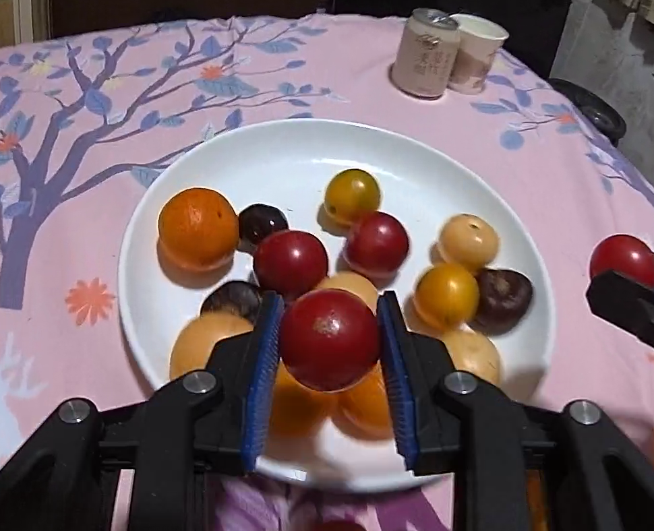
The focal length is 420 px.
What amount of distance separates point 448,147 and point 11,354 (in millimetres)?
393

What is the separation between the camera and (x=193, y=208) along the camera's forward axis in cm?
20.9

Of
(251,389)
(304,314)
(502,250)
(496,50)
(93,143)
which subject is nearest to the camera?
(251,389)

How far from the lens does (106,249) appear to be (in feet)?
0.793

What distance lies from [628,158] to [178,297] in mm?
1674

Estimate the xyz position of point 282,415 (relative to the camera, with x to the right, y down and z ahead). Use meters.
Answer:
(-0.019, 0.066, 0.172)

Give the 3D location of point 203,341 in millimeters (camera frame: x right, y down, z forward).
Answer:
(-51, 33, 166)

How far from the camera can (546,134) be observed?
1.359 ft

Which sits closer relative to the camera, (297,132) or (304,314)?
(304,314)

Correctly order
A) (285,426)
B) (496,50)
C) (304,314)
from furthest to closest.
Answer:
(496,50) → (285,426) → (304,314)

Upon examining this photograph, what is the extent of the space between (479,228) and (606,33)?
1599mm

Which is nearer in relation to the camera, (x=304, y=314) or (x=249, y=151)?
(x=304, y=314)

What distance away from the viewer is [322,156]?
1.004ft

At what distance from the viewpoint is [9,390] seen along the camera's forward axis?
17.5cm

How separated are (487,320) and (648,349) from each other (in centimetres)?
16.7

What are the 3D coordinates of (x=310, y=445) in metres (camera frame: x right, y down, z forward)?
(-0.008, 0.086, 0.184)

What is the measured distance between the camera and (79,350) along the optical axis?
0.201 meters

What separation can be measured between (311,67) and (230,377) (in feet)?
1.358

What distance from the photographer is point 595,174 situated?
1.178 ft

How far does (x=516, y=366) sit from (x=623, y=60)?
1602mm

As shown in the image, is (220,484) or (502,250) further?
(502,250)

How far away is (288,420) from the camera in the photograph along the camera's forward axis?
17.2cm

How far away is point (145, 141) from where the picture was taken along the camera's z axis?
314mm
